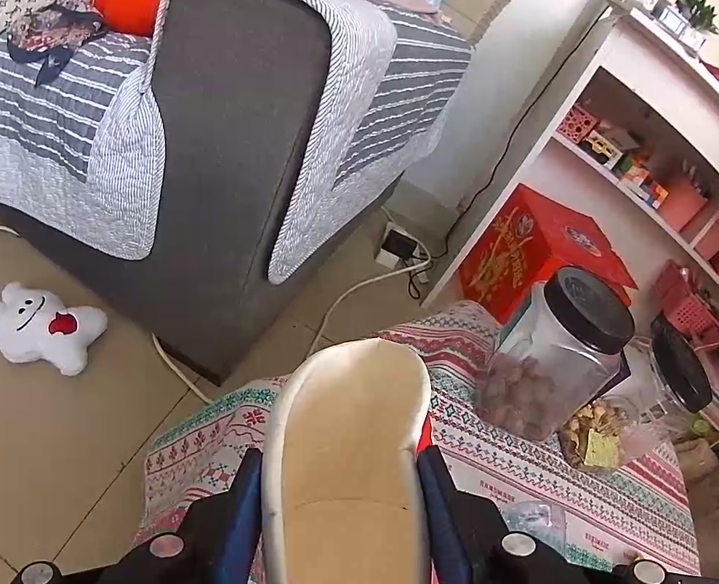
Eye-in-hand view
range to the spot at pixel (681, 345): 0.371 m
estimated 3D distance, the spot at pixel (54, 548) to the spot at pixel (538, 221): 0.993 m
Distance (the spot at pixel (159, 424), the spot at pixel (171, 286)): 0.182 m
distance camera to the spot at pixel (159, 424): 0.527 m
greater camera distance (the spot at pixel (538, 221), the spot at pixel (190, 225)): the spot at pixel (538, 221)
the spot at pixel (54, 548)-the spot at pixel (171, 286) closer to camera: the spot at pixel (54, 548)
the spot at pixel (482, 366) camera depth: 0.478 m
